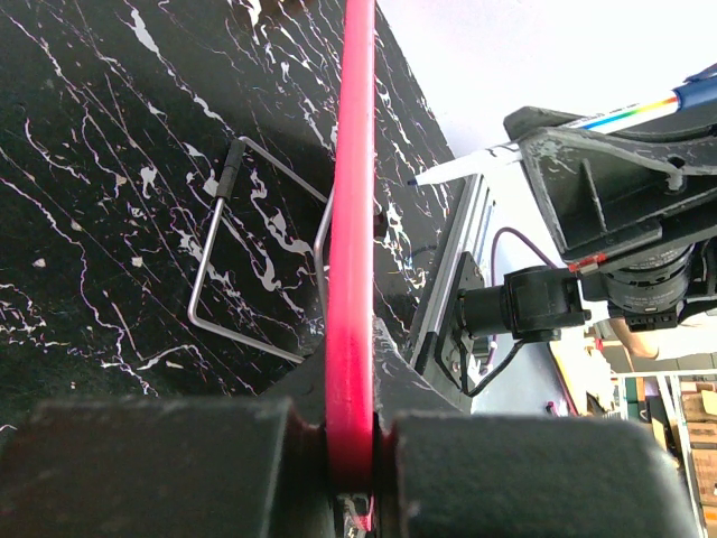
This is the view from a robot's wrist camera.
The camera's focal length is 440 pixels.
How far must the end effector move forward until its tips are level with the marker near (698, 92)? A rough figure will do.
4 inches
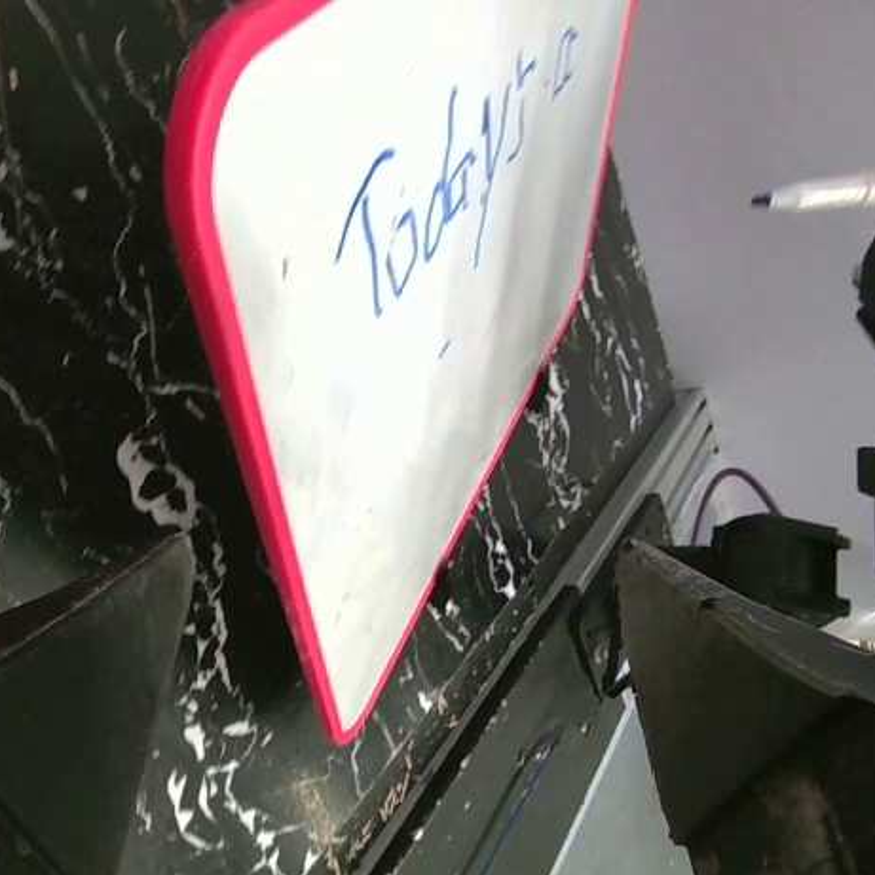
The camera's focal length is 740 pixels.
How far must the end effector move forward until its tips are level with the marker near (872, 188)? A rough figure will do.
5 inches
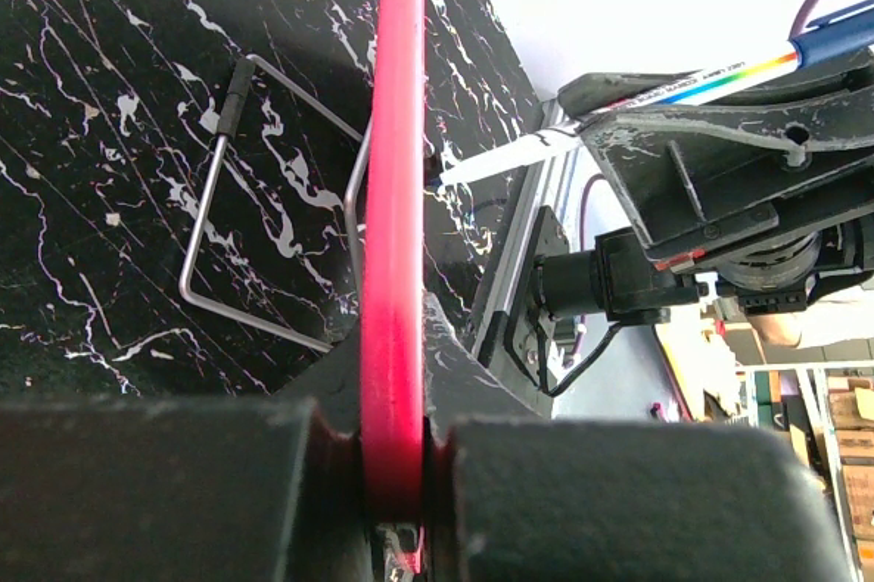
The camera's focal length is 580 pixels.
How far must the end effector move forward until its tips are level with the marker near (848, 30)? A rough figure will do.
3 inches
